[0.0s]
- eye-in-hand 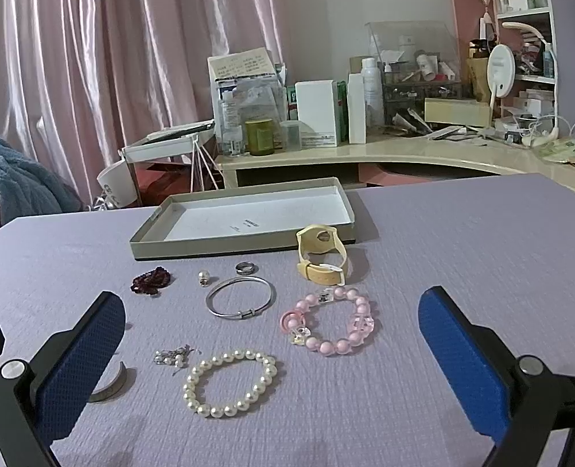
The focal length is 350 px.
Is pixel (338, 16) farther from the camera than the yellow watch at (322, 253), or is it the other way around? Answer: pixel (338, 16)
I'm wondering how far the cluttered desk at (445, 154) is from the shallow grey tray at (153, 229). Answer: 0.681 metres
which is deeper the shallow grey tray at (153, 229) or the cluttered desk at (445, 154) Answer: the cluttered desk
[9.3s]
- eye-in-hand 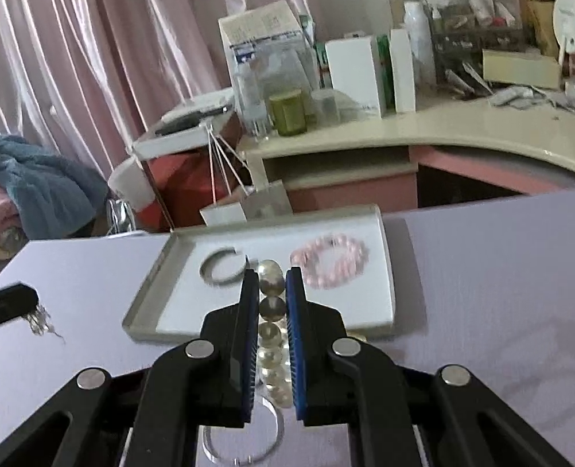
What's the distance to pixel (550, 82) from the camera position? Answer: 0.650 metres
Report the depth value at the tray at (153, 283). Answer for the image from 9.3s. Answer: 0.437 metres
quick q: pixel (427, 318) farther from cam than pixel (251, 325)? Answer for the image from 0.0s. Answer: no
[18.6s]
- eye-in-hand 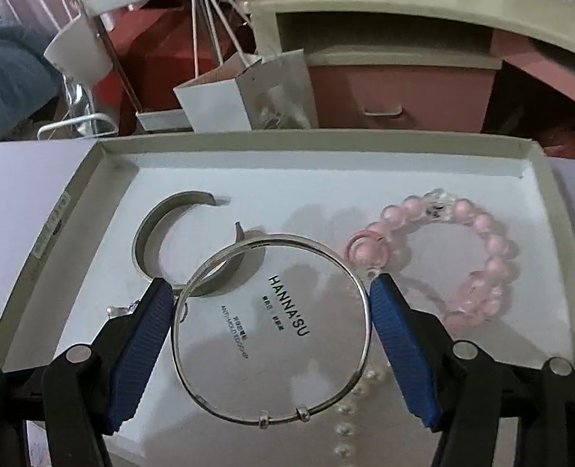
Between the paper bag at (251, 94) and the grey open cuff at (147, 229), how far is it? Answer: 0.316 metres
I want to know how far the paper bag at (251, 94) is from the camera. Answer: 0.452 metres
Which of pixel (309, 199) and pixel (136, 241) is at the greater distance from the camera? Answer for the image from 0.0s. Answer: pixel (309, 199)
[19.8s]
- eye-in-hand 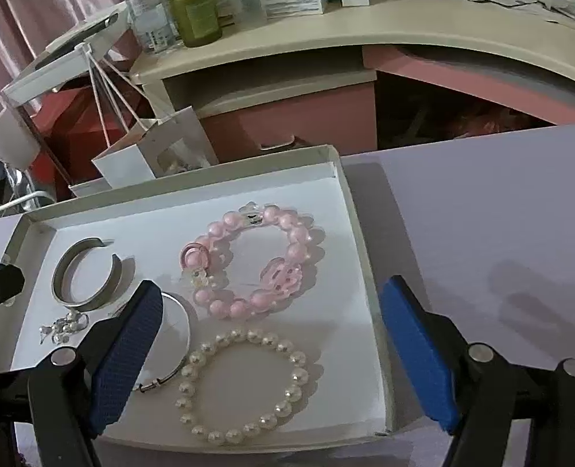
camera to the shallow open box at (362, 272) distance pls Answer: 0.191 metres
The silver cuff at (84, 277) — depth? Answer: 0.245 metres
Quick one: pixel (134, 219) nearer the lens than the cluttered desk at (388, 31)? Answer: yes
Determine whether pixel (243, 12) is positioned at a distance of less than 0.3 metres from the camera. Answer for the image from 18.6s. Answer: no
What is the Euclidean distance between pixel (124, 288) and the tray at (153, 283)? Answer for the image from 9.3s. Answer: 0.067 metres
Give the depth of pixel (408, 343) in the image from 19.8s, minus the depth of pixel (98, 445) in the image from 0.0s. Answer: -0.107 metres
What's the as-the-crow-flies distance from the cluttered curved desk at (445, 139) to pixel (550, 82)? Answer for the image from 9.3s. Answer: 0.392 metres
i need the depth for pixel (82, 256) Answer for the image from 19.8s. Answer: 0.259 metres
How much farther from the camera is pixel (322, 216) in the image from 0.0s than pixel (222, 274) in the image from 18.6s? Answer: 0.337 metres
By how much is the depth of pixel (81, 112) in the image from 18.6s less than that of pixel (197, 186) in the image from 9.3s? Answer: 0.181 metres
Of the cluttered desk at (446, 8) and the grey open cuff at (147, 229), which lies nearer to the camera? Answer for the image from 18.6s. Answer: the grey open cuff
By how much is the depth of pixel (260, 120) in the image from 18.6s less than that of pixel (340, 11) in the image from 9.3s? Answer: 0.422 metres
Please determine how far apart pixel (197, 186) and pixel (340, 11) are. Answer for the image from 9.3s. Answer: 0.673 metres
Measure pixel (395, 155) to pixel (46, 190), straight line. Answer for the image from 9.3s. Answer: 1.069 metres
